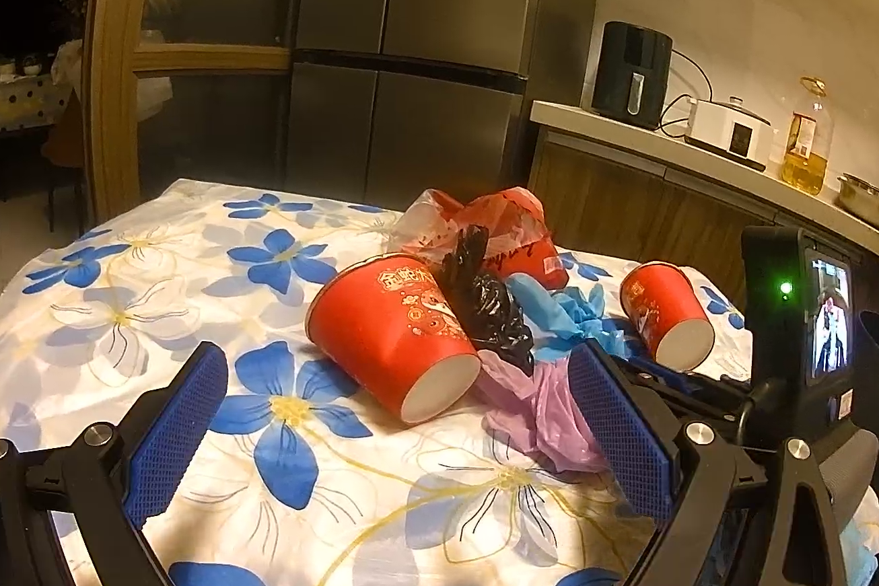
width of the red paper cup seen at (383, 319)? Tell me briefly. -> 67 mm
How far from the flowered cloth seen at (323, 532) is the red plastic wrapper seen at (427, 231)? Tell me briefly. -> About 218 mm.
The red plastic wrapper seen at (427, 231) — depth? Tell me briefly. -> 308 mm or so.
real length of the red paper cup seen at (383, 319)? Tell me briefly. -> Probably 96 mm.
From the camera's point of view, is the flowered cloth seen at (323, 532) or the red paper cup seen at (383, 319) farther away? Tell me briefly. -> The red paper cup is the more distant one.
